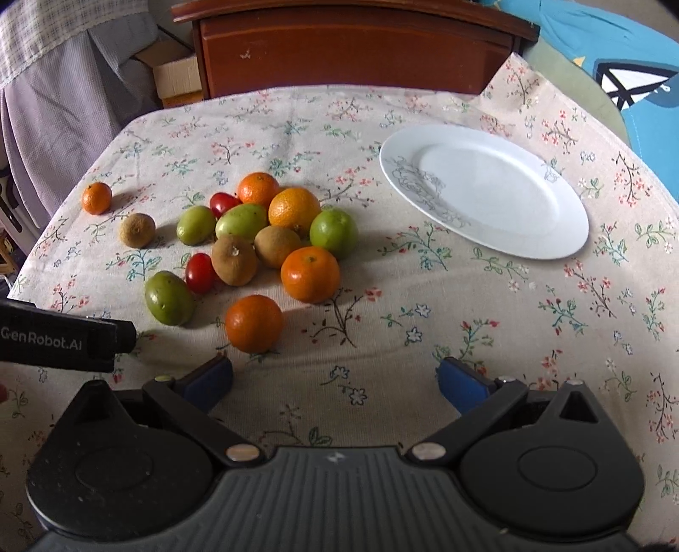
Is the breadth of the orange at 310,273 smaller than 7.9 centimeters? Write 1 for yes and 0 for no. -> 1
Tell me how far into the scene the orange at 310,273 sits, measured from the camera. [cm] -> Around 17 centimeters.
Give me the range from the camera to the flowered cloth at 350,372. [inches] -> Maybe 6 inches.
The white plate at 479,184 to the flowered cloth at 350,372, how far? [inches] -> Estimated: 8 inches.
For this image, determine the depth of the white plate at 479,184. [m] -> 0.25 meters from the camera.
